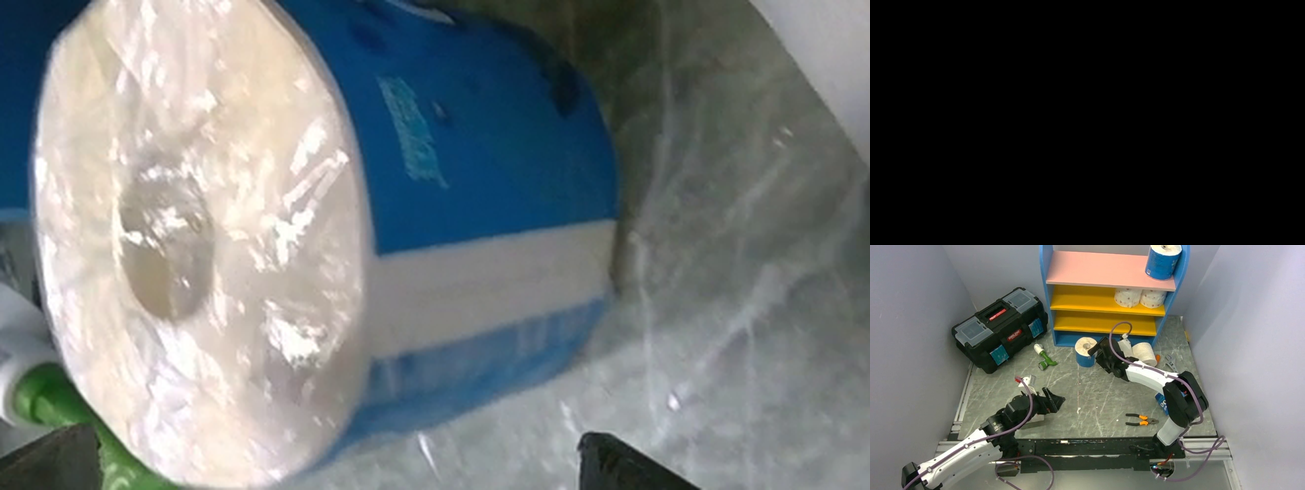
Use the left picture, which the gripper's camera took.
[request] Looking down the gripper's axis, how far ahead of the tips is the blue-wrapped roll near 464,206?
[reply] Approx. 42 millimeters
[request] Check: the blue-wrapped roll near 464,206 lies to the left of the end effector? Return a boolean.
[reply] False
